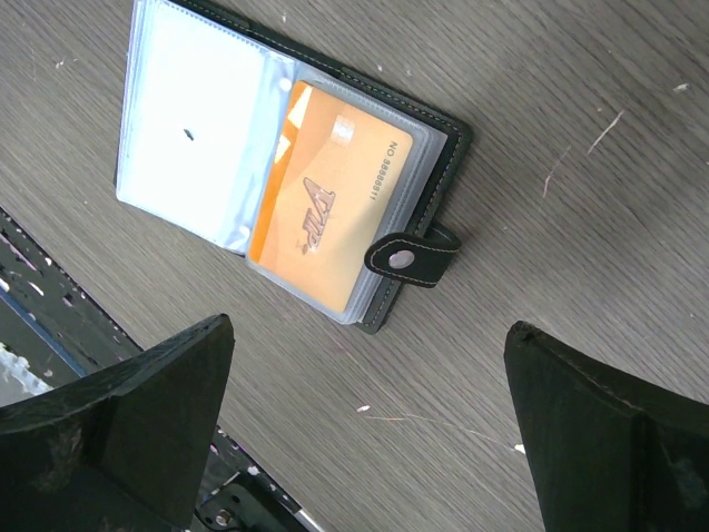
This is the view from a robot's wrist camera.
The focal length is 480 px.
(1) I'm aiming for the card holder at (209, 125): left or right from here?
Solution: Left, judging by the image.
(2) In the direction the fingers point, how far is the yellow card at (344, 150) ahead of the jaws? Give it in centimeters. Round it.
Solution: Approx. 7 cm.
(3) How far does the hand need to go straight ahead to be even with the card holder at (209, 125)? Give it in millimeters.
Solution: Roughly 101 mm.
